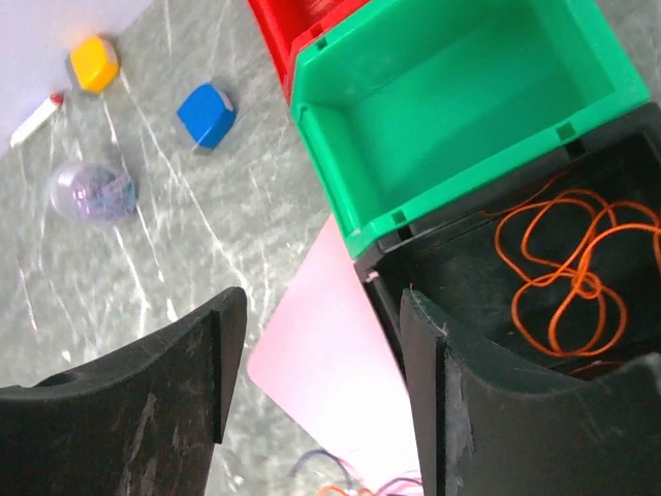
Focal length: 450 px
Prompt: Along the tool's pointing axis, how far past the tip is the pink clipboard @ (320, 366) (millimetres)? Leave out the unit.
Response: 73

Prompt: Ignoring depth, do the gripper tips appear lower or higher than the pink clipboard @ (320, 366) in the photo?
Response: higher

